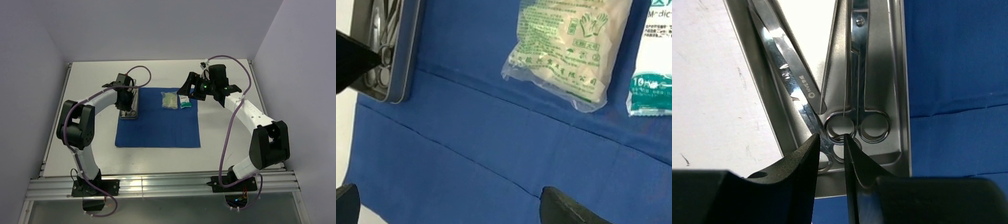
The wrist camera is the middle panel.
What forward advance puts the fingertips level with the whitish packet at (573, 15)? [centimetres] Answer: Approx. 15.3 centimetres.
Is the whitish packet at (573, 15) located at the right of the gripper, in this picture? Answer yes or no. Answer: yes
